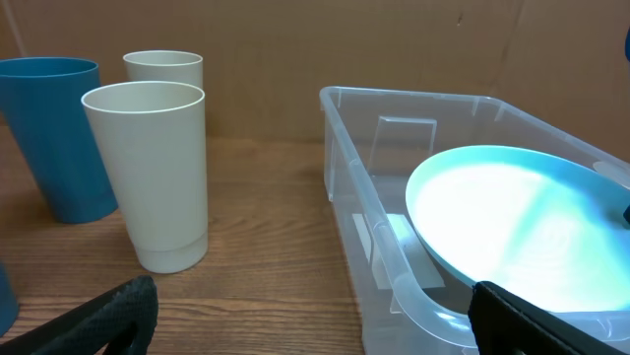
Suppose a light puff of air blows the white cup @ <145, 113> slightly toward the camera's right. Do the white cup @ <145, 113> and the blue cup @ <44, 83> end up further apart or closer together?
Further apart

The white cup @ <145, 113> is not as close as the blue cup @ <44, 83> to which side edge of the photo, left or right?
Left

